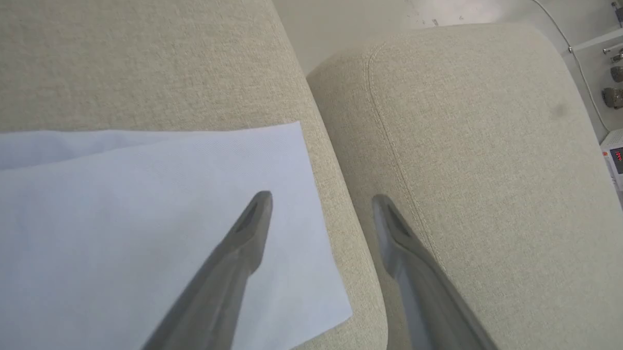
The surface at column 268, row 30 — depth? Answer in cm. Roughly 22.7 centimetres.
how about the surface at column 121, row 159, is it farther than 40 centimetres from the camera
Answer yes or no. no
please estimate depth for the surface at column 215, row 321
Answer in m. That's 0.060 metres.
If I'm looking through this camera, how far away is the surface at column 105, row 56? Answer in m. Maybe 0.164 metres.
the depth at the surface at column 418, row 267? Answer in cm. Estimated at 7.4 centimetres.
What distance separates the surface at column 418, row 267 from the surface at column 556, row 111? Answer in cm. Somewhere around 42.7 centimetres.
